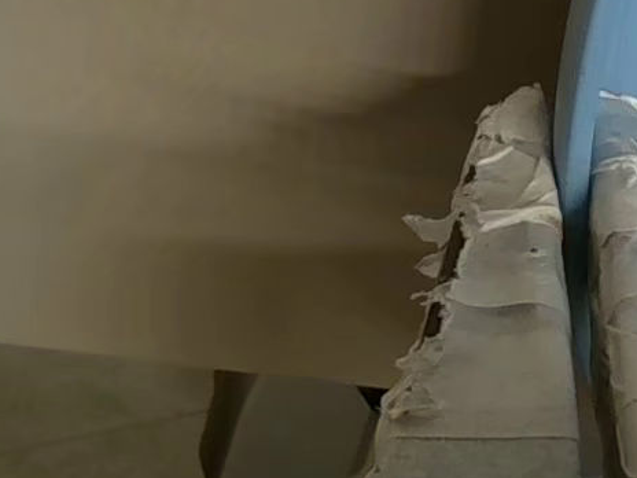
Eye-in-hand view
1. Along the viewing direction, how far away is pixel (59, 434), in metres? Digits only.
1.36
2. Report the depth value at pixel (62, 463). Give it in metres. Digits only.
1.38
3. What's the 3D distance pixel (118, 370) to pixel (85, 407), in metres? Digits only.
0.08
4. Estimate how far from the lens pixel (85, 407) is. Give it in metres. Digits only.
1.33
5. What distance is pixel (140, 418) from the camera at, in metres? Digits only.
1.35
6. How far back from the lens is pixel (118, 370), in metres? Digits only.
1.30
